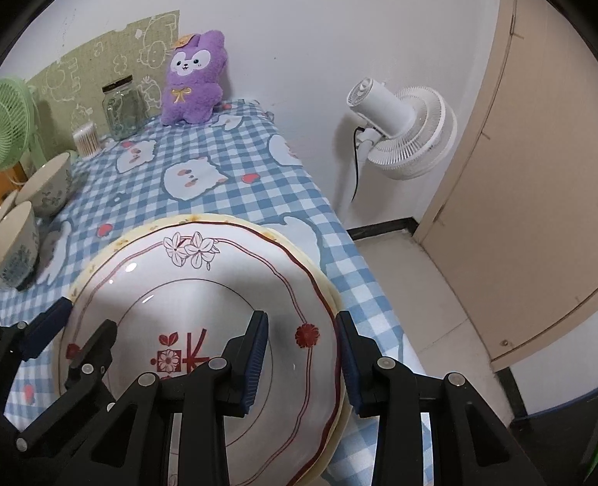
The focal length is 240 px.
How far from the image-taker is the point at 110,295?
125mm

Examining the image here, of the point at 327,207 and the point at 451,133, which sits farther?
the point at 451,133

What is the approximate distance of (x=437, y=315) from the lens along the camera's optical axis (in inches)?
38.00

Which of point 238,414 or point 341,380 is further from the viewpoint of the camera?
point 341,380

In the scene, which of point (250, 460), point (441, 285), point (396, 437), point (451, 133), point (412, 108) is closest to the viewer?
point (396, 437)

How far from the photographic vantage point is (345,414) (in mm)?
98

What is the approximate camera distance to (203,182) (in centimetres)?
27.3

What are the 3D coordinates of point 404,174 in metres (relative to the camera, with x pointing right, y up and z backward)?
(0.257, 0.172, -0.530)

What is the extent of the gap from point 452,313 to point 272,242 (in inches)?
46.87

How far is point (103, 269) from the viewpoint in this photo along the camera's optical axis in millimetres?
127

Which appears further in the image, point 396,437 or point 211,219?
point 211,219

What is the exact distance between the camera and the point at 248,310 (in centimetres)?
12.9

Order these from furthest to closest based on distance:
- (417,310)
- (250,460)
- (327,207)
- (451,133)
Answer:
(417,310) > (451,133) > (327,207) > (250,460)

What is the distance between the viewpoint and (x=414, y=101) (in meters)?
0.490

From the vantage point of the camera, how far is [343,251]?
21.6 cm

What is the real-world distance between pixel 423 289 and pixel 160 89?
1.293 meters

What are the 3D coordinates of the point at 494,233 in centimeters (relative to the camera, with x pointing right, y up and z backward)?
(82.6, 5.8, -75.6)

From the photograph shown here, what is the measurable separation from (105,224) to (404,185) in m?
1.101

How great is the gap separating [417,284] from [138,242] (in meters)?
1.184

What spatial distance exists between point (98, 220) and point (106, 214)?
0.045 feet

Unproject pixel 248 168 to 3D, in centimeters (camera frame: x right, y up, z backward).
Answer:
(-6.6, 9.9, -29.9)

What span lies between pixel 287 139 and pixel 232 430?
0.698m

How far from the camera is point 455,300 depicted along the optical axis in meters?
1.016
